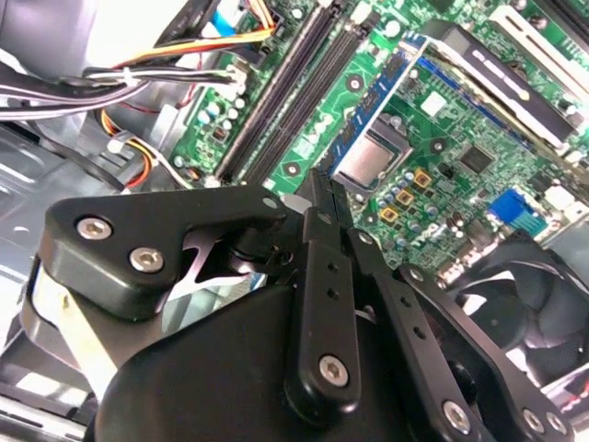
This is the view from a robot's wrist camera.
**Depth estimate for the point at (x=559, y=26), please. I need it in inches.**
Approximately 8.3 in.

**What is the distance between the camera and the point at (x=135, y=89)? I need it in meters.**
About 0.205 m.

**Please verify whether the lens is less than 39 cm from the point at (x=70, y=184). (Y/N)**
Y

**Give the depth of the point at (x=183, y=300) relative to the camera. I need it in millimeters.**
333 mm from the camera.

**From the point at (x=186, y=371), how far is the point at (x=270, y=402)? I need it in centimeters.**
About 1.5 cm, straight-line.

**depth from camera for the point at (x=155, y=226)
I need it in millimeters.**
About 84 mm.

